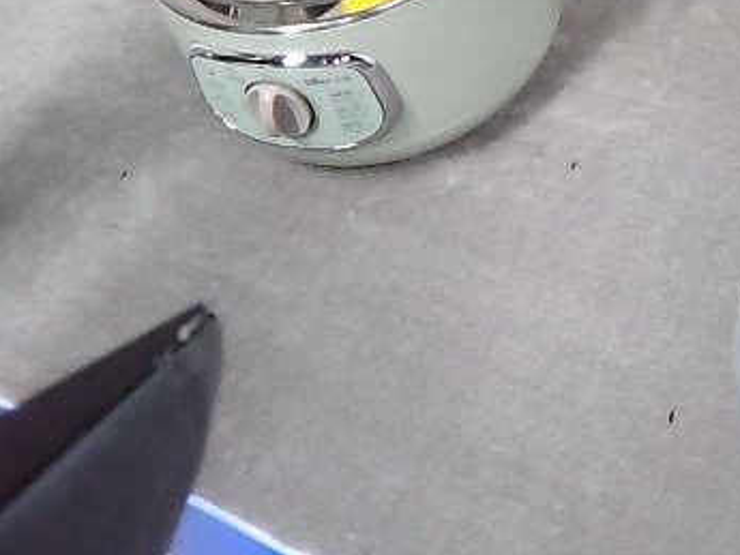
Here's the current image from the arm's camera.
> With the picture turned half a revolution, where would the knob lie relative to the gripper, right or left? Format: JSON
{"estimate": "right"}
> Which way, right or left, should a helper shove the knob, as seen by the camera, so the gap between it and the gripper shrinks? Format: JSON
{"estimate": "right"}
